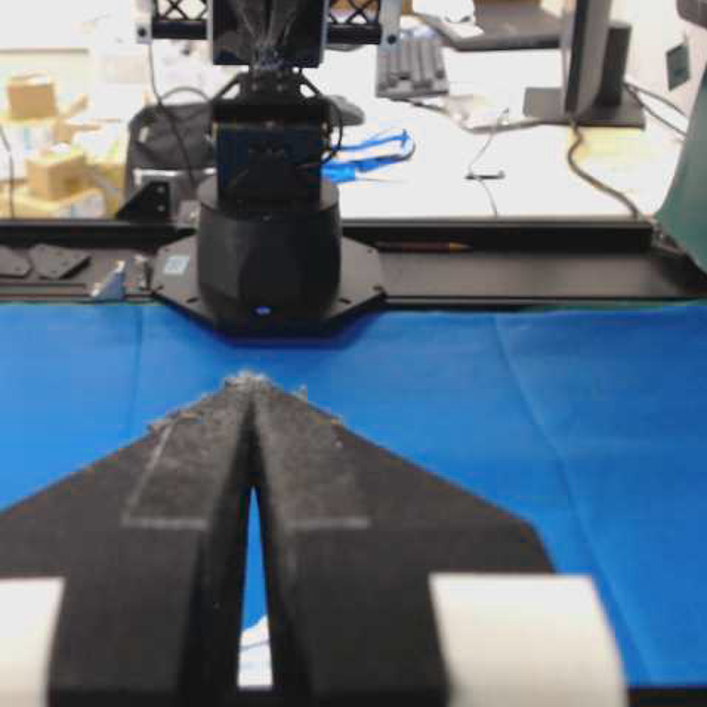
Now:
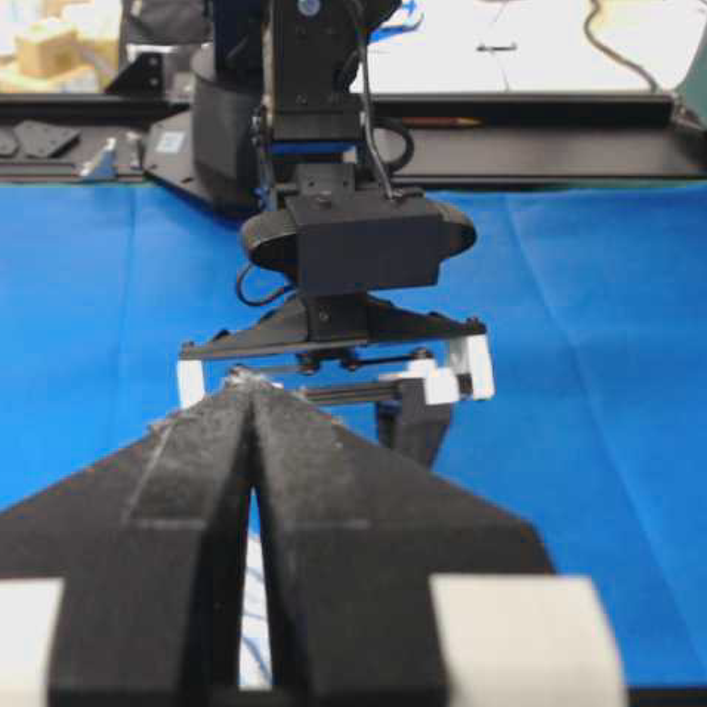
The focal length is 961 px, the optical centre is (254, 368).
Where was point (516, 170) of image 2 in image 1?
[505, 292]
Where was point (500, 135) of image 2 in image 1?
[489, 258]
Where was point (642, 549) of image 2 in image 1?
[632, 657]
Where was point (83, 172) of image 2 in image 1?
[93, 292]
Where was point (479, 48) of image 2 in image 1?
[468, 176]
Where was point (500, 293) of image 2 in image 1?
[491, 408]
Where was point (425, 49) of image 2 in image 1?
[418, 178]
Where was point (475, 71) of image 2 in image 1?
[464, 199]
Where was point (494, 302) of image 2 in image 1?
[485, 417]
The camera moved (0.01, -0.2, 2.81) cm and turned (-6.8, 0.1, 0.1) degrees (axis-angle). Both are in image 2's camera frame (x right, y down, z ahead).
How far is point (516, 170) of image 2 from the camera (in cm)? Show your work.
Match in image 1: (505, 292)
Lens distortion: small
Corrected for the turn = (505, 292) rotated by (6.8, -0.1, -0.1) degrees = (507, 175)
Parallax in x = 507 − 516 = -9 px, too small to triangulate
Depth ≈ 81.0 cm
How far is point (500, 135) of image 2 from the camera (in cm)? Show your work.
Match in image 1: (489, 258)
Lens distortion: small
Corrected for the turn = (489, 258) rotated by (6.8, -0.1, -0.1) degrees = (492, 140)
Parallax in x = 492 − 500 = -8 px, too small to triangulate
Depth ≈ 86.9 cm
